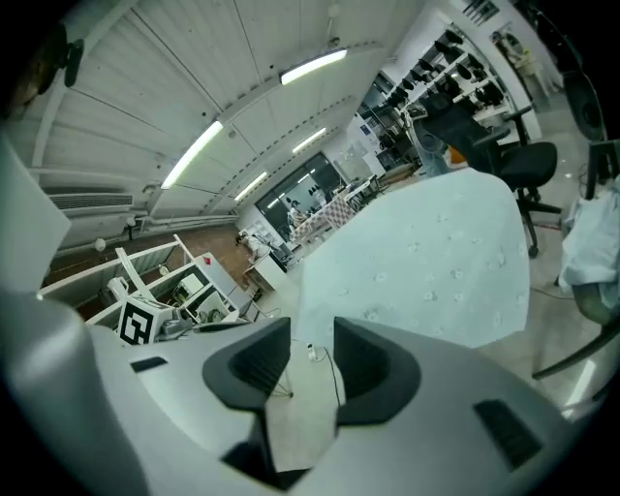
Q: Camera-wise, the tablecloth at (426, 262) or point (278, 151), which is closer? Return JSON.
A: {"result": "tablecloth at (426, 262)"}
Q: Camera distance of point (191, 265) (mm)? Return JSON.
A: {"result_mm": 1836}
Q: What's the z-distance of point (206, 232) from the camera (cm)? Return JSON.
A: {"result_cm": 364}
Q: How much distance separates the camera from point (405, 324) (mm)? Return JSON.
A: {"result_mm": 148}
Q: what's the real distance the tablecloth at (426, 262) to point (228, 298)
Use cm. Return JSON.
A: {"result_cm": 252}
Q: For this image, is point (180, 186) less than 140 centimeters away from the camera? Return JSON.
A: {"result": false}
